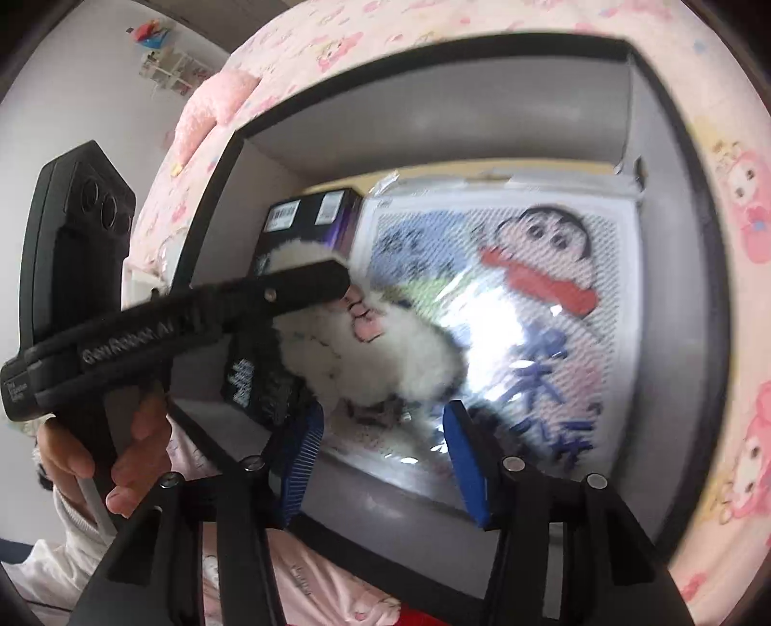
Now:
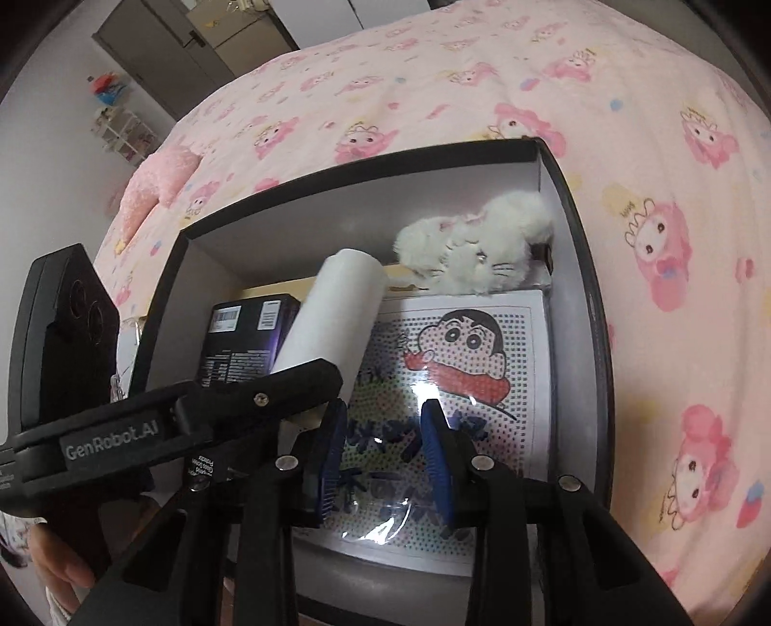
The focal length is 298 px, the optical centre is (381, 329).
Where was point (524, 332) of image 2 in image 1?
[614, 242]
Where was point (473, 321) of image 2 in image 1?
[559, 220]
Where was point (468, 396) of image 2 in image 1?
[549, 305]
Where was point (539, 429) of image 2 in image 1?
[627, 355]
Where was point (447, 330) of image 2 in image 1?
[529, 227]
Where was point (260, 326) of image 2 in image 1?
[319, 221]
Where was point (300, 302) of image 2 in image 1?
[362, 197]
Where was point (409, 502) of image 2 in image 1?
hidden
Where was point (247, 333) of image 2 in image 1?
[304, 228]
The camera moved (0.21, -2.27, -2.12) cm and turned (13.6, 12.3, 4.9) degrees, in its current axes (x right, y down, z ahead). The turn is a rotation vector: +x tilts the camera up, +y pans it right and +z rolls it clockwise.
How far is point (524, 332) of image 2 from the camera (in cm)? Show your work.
Same point in image 1: (614, 242)
Lens distortion: too large to triangulate
Depth by eye ≈ 15.3 cm
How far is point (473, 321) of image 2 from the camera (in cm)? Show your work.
Same point in image 1: (559, 220)
Lens distortion: too large to triangulate
Depth by eye ≈ 16.4 cm
